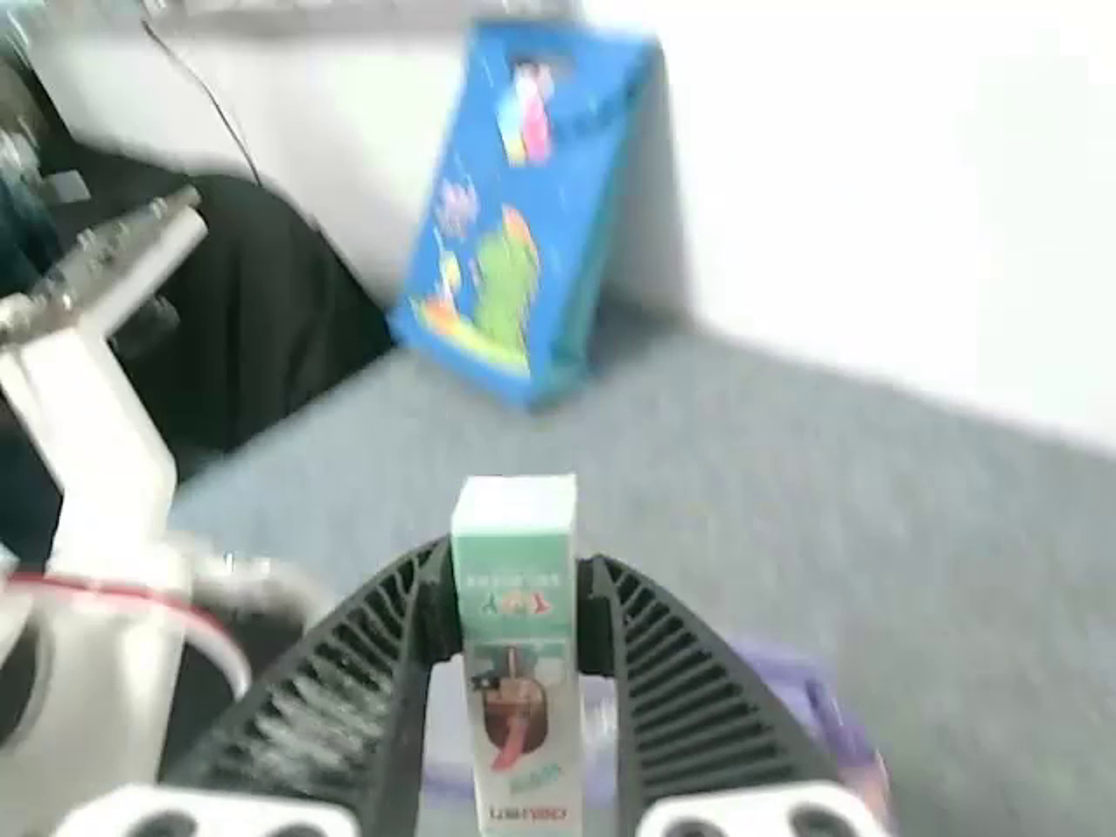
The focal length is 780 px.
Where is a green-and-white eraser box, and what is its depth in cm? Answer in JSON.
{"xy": [511, 586], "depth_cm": 11.6}
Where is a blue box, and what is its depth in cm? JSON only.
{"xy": [522, 208], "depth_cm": 60.6}
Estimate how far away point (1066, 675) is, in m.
0.357
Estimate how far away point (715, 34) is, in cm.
49.6
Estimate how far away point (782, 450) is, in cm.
51.1
